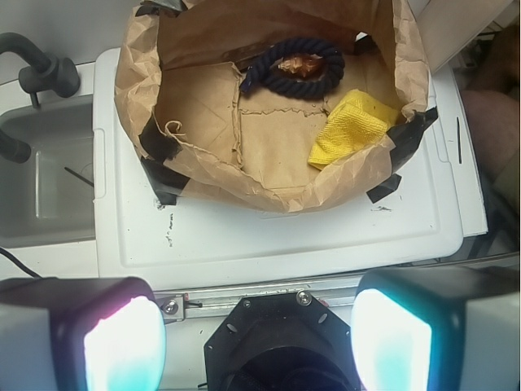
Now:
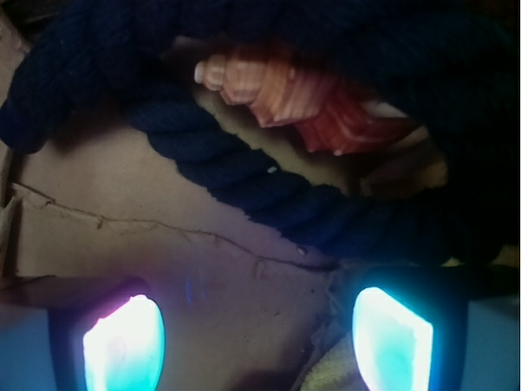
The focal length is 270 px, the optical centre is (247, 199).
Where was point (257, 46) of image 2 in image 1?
[289, 57]
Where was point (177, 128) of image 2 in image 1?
[277, 79]
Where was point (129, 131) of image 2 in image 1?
[263, 89]
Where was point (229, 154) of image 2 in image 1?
[289, 81]
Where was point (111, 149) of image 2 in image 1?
[260, 94]
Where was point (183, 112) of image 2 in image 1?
[277, 76]
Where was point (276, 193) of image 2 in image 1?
[301, 85]
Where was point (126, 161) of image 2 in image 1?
[264, 95]
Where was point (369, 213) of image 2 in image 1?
[322, 81]
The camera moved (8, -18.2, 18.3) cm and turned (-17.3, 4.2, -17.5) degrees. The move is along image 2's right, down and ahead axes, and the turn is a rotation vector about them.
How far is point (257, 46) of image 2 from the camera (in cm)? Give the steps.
In image 1: (289, 57)
Lens distortion: small
Without the rotation = (289, 57) rotated by (17.3, -4.2, 17.5) degrees = (340, -43)
Parallax in y = -43 - 46 = -89 px
Pixels from centre = -43 - 199 = -242 px
Depth = (focal length · move down - pixels from centre · move ahead) / parallax = (270 · (-18.2) - (-242) · 18.3) / (-89) = (-4914 - (-4428.6)) / (-89) = -485.4 / (-89) = 5.5 cm
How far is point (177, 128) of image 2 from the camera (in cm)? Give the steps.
In image 1: (277, 79)
Lens distortion: small
Without the rotation = (277, 79) rotated by (17.3, -4.2, 17.5) degrees = (317, -18)
Parallax in y = -18 - 128 = -146 px
Pixels from centre = -18 - 199 = -217 px
Depth = (focal length · move down - pixels from centre · move ahead) / parallax = (270 · (-18.2) - (-217) · 18.3) / (-146) = (-4914 - (-3971.1)) / (-146) = -942.9 / (-146) = 6.5 cm
